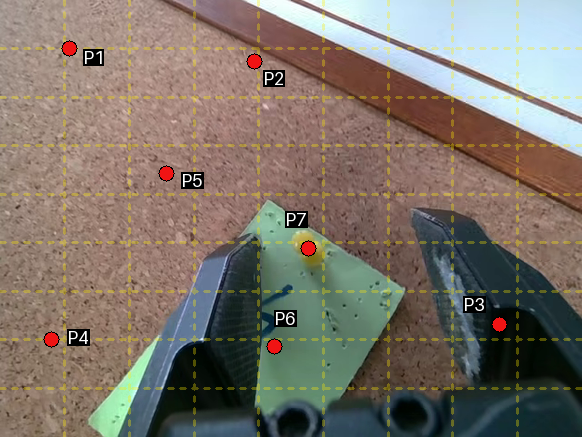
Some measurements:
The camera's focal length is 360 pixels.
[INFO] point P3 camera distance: 62 millimeters.
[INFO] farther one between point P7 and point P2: Point P2.
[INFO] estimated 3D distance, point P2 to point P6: 115 millimeters.
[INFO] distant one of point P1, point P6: Point P1.
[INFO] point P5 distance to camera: 134 millimeters.
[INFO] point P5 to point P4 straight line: 67 millimeters.
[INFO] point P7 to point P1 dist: 150 millimeters.
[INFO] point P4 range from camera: 114 millimeters.
